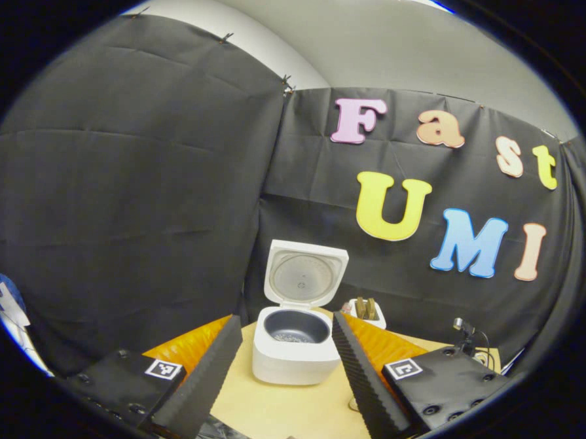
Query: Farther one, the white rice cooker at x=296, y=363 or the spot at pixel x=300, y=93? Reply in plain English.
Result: Of the white rice cooker at x=296, y=363 and the spot at pixel x=300, y=93, the one with the larger depth is the spot at pixel x=300, y=93.
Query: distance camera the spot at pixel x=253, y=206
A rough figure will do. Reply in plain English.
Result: In camera coordinates, the spot at pixel x=253, y=206 has a depth of 1.15 m.
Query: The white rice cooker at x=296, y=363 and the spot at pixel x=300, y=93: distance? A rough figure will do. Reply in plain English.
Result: The direct distance between the white rice cooker at x=296, y=363 and the spot at pixel x=300, y=93 works out to 1.62 m.
